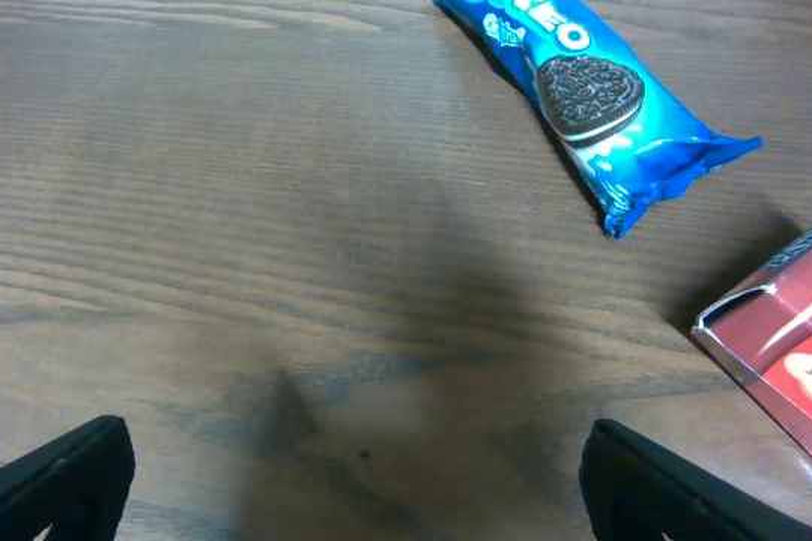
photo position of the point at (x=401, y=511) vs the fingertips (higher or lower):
Lower.
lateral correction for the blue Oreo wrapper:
Right.
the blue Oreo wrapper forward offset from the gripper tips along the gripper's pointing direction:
11.3 cm.
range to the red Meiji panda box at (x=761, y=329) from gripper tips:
13.5 cm.
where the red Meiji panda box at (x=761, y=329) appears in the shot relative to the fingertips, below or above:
Above.
